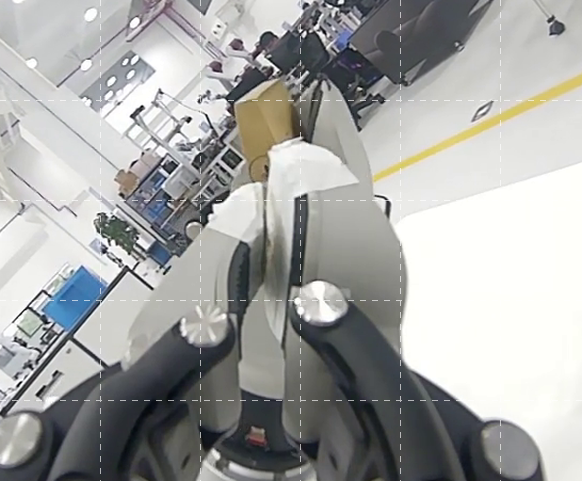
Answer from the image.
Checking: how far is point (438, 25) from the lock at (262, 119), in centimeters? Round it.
Roughly 421cm.
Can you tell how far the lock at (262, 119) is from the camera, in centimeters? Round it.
17cm or so.
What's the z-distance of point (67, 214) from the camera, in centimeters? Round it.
Its depth is about 659cm.
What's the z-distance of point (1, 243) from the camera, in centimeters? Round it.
678cm or so.
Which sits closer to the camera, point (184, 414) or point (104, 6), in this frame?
I'd say point (184, 414).
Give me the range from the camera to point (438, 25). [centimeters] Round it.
Looks like 389cm.
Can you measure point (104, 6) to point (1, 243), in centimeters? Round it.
approx 359cm
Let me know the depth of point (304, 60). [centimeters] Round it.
The depth is 483cm.
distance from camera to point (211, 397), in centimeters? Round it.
The depth is 10cm.
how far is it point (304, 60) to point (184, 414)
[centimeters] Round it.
About 506cm apart.
